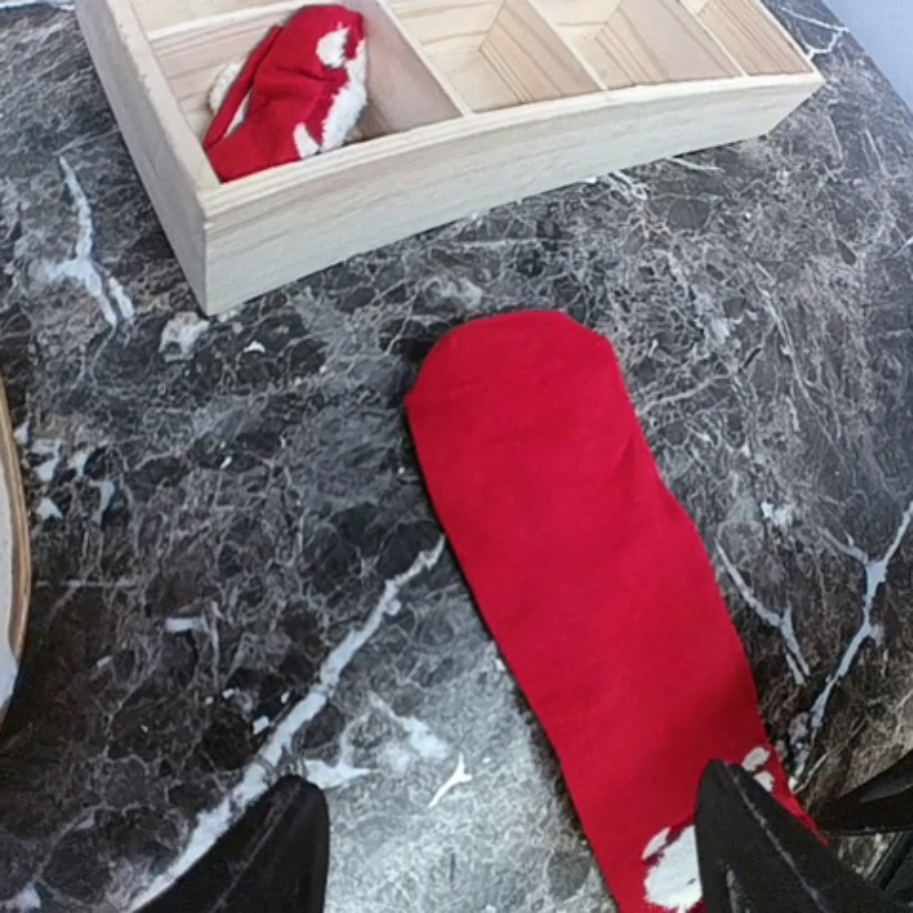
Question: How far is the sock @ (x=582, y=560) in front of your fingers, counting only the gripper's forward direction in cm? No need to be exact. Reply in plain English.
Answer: In the gripper's forward direction, the gap from the tips to the sock @ (x=582, y=560) measures 11 cm.

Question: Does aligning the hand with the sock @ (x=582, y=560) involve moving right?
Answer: yes

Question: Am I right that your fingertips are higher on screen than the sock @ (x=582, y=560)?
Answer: No.

